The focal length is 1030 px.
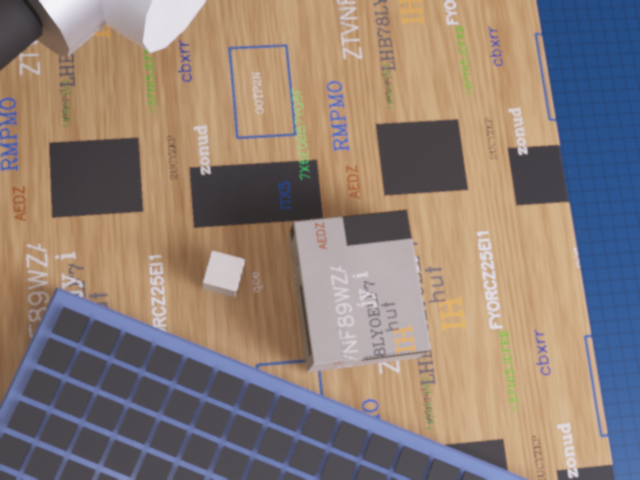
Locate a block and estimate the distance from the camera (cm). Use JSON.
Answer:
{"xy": [223, 274], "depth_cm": 59.7}

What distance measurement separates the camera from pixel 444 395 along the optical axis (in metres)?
0.614

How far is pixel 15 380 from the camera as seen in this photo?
575 mm

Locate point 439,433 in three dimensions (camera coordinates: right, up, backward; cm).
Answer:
(7.1, -11.4, -60.8)

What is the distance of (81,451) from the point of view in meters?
0.567

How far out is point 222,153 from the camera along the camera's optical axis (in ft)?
2.086

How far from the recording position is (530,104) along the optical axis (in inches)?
26.27

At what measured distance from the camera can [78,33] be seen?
1.794 feet

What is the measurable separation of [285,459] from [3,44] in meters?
0.271

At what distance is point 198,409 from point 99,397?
5.5cm

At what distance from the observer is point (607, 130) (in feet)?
5.564

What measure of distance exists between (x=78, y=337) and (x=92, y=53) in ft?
0.597

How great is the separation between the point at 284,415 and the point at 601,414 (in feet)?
0.636

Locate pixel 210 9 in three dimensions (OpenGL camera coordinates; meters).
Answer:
(-0.070, 0.147, -0.659)

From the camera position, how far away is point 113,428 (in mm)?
571

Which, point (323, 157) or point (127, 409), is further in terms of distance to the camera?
point (323, 157)

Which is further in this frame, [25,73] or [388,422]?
[25,73]
